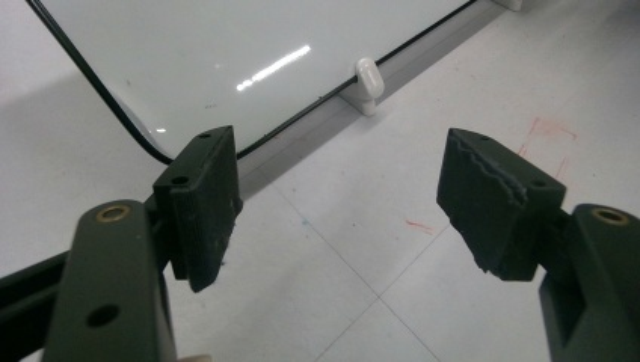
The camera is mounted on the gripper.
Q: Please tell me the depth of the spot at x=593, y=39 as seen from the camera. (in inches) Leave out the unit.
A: 9.7
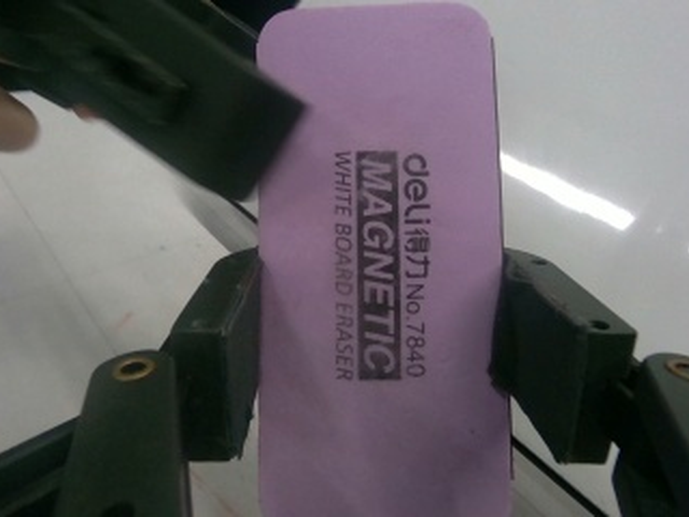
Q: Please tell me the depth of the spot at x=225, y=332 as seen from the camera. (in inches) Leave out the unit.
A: 2.5
